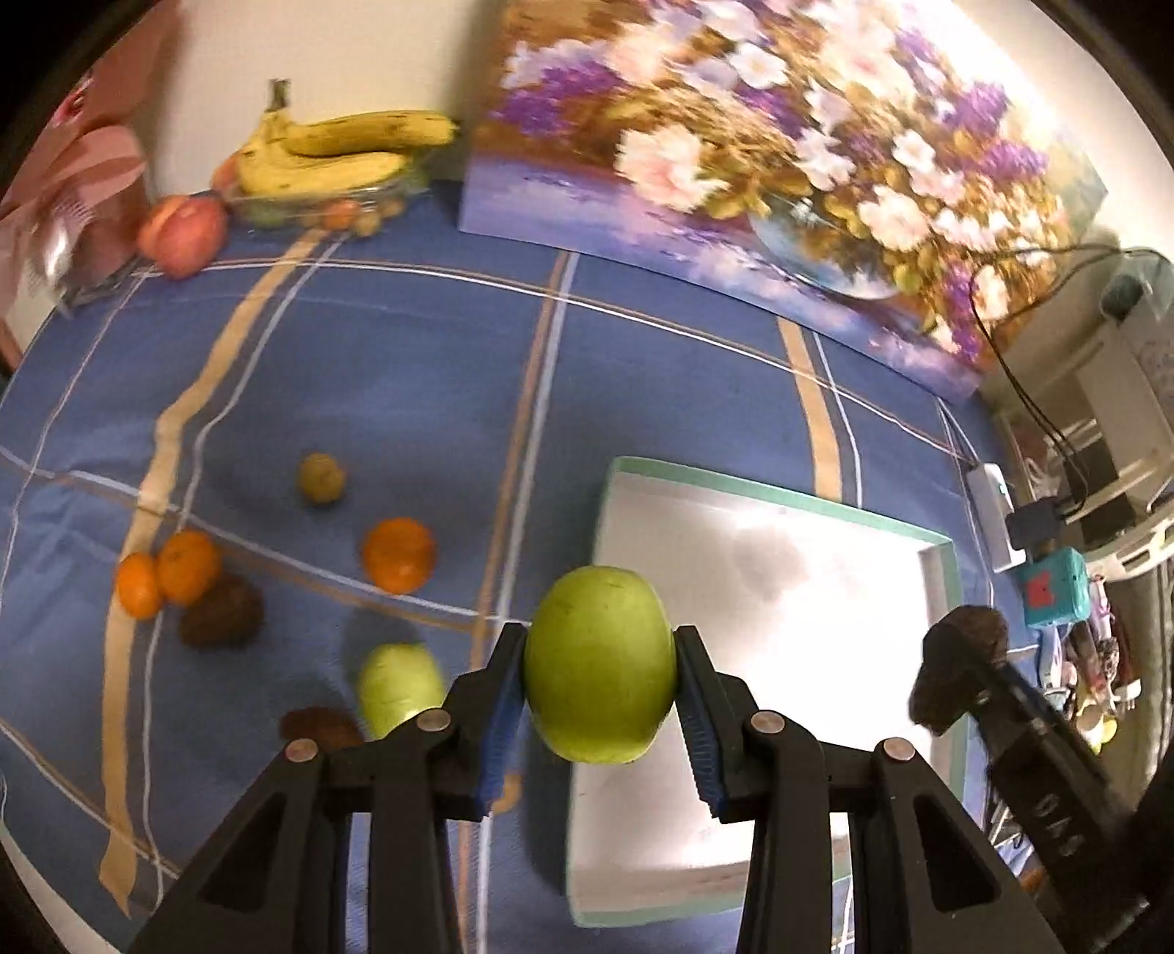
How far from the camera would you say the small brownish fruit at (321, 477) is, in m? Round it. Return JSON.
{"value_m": 0.20}
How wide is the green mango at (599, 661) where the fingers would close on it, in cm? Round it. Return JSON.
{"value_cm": 4}
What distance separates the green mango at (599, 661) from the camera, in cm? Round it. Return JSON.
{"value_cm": 10}
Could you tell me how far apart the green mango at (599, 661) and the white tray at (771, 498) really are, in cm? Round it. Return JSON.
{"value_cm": 19}
